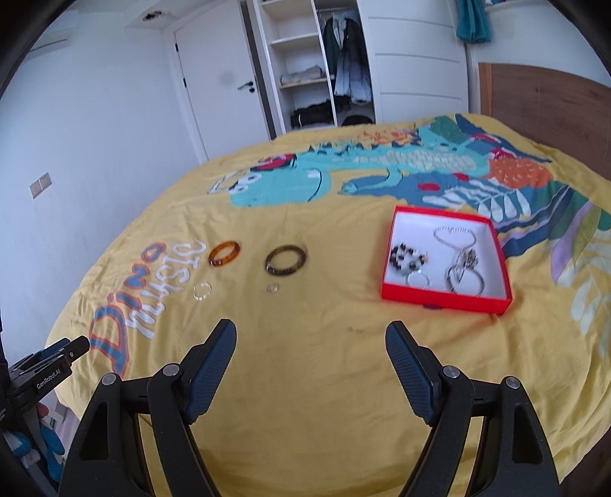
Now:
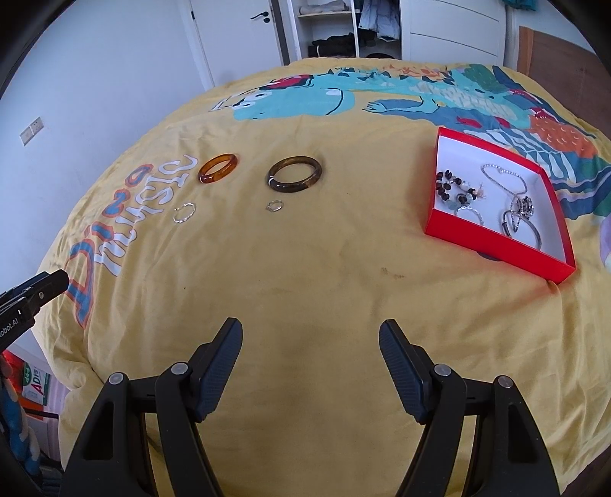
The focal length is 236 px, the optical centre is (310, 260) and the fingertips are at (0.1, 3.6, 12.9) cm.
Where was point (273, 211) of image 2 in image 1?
[272, 291]
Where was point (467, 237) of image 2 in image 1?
[413, 297]
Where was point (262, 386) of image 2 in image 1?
[264, 415]
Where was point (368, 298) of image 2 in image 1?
[339, 348]
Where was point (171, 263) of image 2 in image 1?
[198, 330]
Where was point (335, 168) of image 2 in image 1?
[315, 253]
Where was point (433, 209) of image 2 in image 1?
[383, 282]
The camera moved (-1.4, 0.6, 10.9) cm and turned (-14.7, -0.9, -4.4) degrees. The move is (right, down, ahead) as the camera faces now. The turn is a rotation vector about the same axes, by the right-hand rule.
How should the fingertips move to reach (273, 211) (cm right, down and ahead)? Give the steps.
Match in image 1: (272, 291)
Lens distortion: too large to triangulate
Estimated depth ~ 27.4 cm
Right of the camera ~ -4.4 cm
Down from the camera ~ -5.9 cm
From the fingertips = (right, down, depth) - fingertips = (-4.4, -5.9, 27.4) - (0.1, 3.6, 12.9) = (-4.5, -9.5, 14.5) cm
If I closed now, would that point be between the fingertips? no
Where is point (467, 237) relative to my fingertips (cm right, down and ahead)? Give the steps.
Match in image 1: (413, 297)
Lens distortion: too large to triangulate
Estimated depth ~ 19.8 cm
Right of the camera ~ 15.6 cm
Down from the camera ~ -2.3 cm
From the fingertips = (right, down, depth) - fingertips = (15.6, -2.3, 19.8) - (0.1, 3.6, 12.9) = (15.5, -5.9, 6.9) cm
If I closed now, would that point be between the fingertips? no
